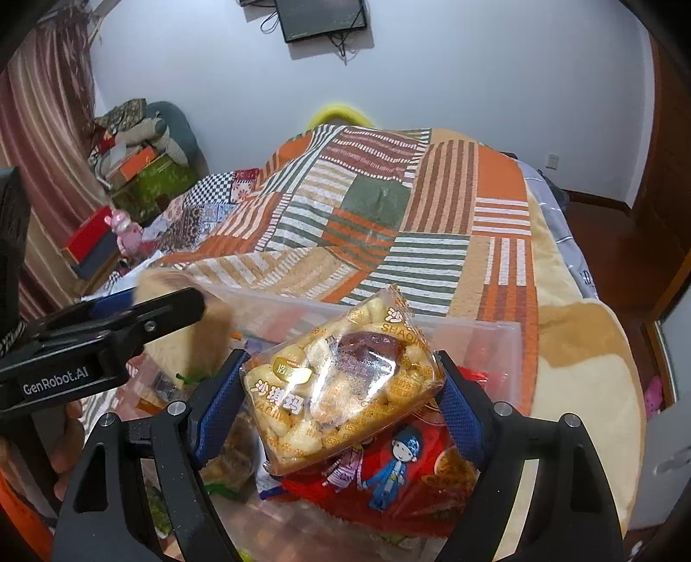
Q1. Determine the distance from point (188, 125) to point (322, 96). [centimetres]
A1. Straight line: 84.9 cm.

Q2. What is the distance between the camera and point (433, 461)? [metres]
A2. Point (433, 461) sits about 0.096 m away.

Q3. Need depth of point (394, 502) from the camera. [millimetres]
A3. Close to 87 mm.

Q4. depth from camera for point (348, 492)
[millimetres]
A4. I'd say 85 mm.

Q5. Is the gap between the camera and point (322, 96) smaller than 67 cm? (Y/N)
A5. N.

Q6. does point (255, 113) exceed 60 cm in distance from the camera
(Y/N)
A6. Y.

